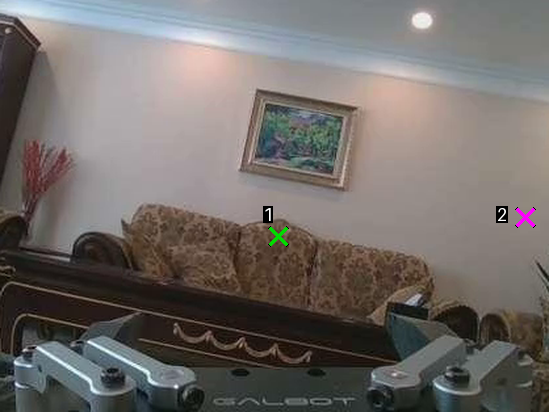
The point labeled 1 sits 3.42 meters from the camera.
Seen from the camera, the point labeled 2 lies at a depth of 3.72 meters.
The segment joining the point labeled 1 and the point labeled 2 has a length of 1.77 meters.
